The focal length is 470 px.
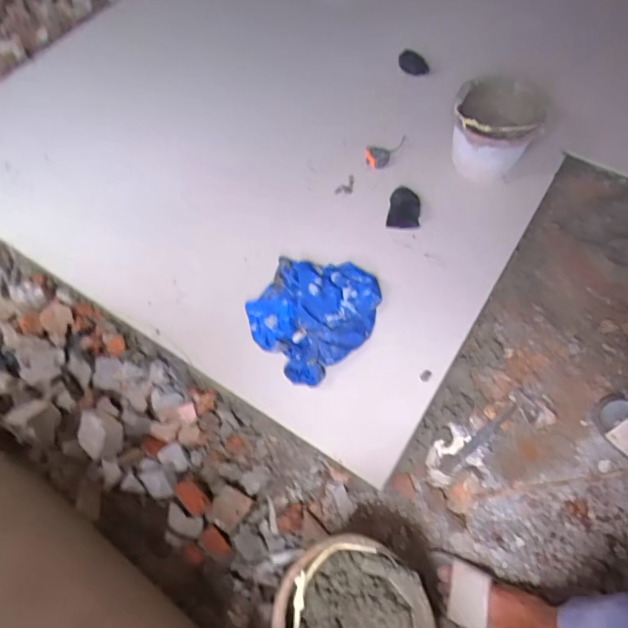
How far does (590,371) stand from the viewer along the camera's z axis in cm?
115.3

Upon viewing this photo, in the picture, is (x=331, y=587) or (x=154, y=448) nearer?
(x=331, y=587)

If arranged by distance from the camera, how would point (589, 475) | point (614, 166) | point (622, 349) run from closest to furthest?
1. point (589, 475)
2. point (622, 349)
3. point (614, 166)

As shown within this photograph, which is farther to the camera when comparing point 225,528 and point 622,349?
point 622,349

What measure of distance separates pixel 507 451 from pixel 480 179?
2.392ft

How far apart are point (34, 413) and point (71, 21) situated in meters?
1.854

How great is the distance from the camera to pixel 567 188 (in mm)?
1370

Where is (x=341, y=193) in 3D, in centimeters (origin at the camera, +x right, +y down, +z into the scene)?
(8.5, -37.0, 142.9)

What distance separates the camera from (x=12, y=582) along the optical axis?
954mm

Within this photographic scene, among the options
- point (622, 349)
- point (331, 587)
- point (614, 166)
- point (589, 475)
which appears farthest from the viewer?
point (614, 166)

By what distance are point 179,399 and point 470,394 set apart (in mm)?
723

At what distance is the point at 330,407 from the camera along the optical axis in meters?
1.133

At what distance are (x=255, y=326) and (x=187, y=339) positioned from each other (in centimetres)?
17.5

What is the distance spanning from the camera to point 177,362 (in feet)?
3.896

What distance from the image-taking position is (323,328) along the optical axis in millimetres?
1126

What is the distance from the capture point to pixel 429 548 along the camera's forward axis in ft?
3.296

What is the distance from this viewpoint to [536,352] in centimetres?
117.3

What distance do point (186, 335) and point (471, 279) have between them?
83.2 centimetres

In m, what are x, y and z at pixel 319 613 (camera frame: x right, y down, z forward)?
(0.009, 0.504, 0.784)

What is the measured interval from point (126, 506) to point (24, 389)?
0.391m

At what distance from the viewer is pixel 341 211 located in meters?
1.492

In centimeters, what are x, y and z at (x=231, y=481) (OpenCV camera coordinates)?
(-19.0, 38.6, 107.2)

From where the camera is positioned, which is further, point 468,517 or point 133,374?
point 133,374
